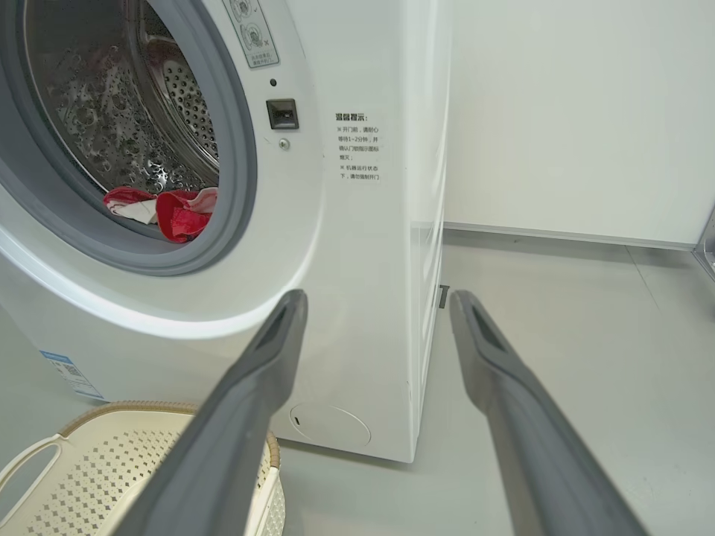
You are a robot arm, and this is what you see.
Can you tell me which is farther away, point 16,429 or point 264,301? Point 16,429.
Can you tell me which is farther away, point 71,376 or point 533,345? Point 533,345.
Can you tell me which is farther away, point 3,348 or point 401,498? Point 3,348.
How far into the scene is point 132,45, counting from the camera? Roughly 0.581 meters.
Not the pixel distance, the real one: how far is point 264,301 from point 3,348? Roughly 0.769 meters.
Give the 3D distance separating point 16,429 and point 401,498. Roughly 0.635 meters.
